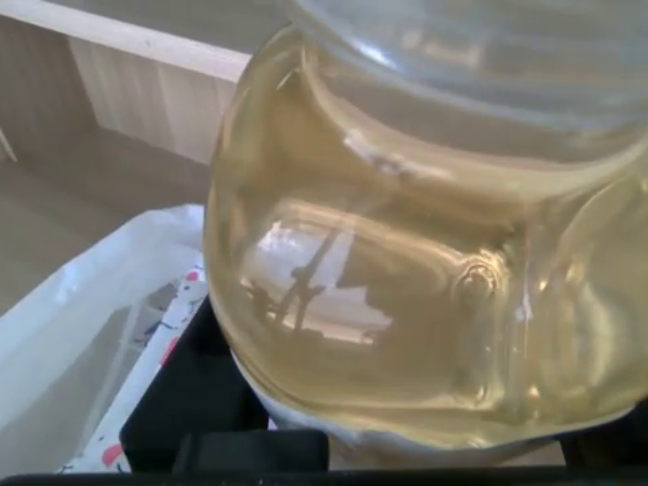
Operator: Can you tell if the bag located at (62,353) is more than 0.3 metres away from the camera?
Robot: Yes.
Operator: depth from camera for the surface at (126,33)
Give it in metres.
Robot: Approximately 0.394 metres.
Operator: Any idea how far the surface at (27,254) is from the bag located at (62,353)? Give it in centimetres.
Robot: Approximately 23.7 centimetres.
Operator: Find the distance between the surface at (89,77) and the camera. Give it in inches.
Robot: Approximately 29.2 inches.
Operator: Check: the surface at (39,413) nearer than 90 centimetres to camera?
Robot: Yes.
